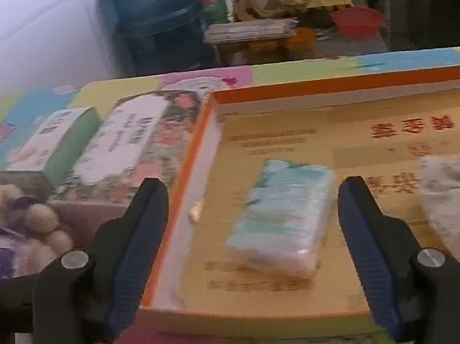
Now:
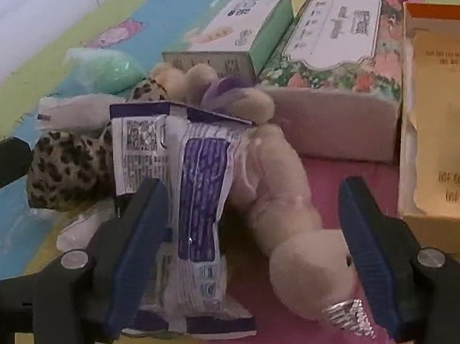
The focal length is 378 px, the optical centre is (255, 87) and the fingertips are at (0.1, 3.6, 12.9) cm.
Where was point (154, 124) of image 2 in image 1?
out of view
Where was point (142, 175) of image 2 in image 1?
out of view
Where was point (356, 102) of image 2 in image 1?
[113, 211]
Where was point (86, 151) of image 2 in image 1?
out of view
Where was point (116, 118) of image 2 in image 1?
out of view
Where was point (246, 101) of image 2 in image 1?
[34, 215]
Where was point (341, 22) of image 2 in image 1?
[123, 132]
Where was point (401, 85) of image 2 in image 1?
[169, 186]
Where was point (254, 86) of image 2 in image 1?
[44, 201]
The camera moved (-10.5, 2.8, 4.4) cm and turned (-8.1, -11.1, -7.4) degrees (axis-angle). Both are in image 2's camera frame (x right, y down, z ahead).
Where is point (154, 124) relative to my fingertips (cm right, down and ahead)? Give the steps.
Same point in image 1: out of view, so can't triangulate
Depth by eye ≈ 18.2 cm
Right of the camera ≈ -5.0 cm
Down from the camera ≈ 1.9 cm
From the fingertips = (right, down, depth) − fingertips = (-5.0, 1.9, 18.2) − (0.1, 3.6, 12.9) = (-5.1, -1.7, 5.3) cm
Between the fingers? no
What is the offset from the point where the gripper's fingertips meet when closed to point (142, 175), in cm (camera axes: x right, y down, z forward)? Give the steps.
Same point in image 1: out of view, so can't triangulate
Depth by eye ≈ 17.1 cm
Right of the camera ≈ -5.4 cm
Down from the camera ≈ 4.2 cm
From the fingertips = (right, down, depth) − fingertips = (-5.4, 4.2, 17.1) − (0.1, 3.6, 12.9) = (-5.5, 0.6, 4.2) cm
Between the fingers? no
